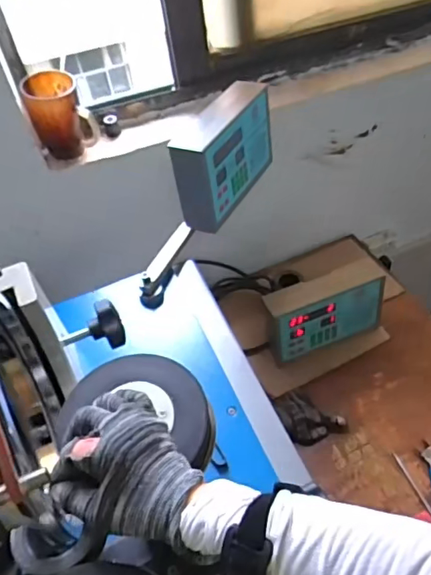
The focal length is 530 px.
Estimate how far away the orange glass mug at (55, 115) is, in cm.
84.5
